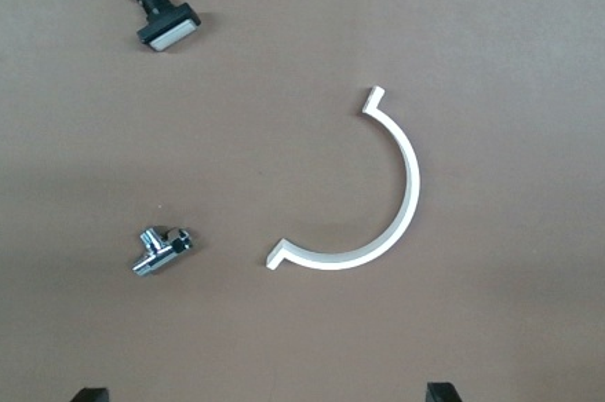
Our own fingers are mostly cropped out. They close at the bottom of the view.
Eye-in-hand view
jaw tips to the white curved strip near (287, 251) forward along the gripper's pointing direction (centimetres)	33.3
